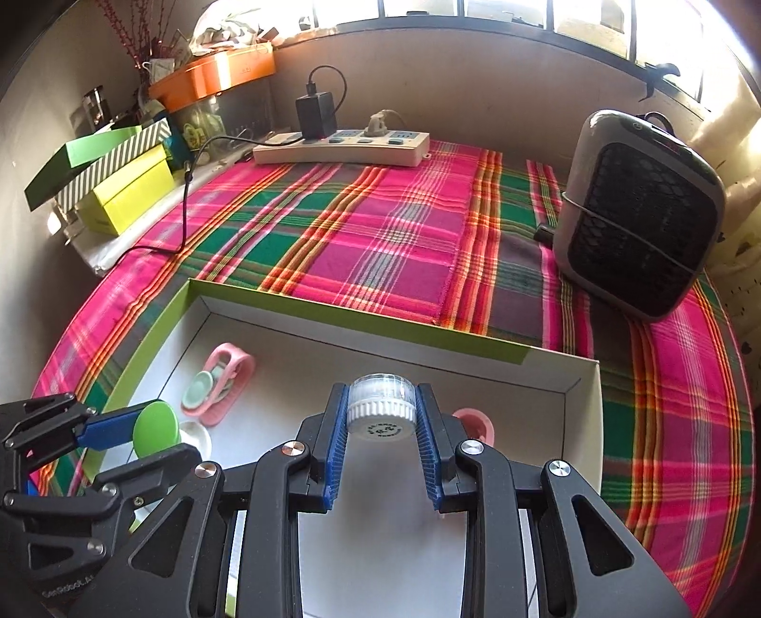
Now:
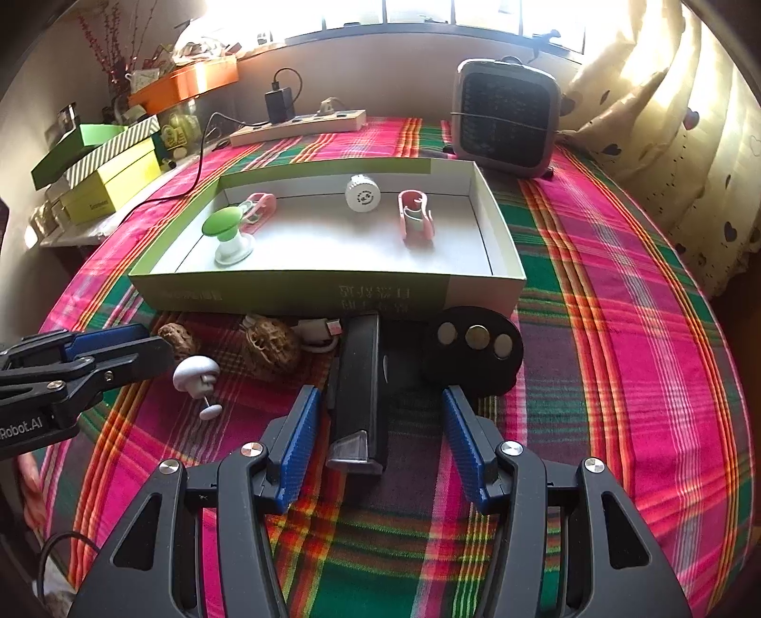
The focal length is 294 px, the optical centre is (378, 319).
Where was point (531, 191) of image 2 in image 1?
[643, 356]
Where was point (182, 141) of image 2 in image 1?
[205, 145]
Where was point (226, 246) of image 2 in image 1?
hidden
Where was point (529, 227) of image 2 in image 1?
[623, 459]
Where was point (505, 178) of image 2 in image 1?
[615, 324]
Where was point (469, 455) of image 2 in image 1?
on the gripper
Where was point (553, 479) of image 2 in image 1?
on the gripper
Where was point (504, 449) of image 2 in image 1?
on the gripper
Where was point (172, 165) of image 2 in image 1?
[188, 177]
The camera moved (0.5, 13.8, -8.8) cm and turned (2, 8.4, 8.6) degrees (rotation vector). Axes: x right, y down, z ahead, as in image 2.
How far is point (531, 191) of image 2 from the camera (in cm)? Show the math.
Same point in image 1: (643, 356)
Lens distortion: too large to triangulate
Depth ≈ 25.4 cm
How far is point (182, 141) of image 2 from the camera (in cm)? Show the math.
Same point in image 1: (205, 145)
Lens distortion: too large to triangulate
Depth ≈ 46.1 cm
